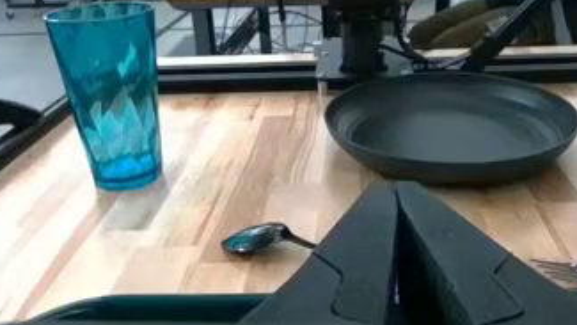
Input: If this photo were flipped top-to-bottom, on which side would the cup appear, right or left?
Options: left | right
Output: left
Input: If the right side of the image is trimmed away right up to the gripper, is the cup removed?
Options: yes | no
Output: no
